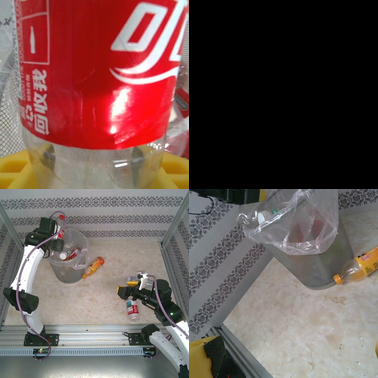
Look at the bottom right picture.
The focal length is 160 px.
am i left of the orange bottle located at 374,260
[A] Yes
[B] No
[A]
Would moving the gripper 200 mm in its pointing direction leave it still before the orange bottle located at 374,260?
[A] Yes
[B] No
[A]
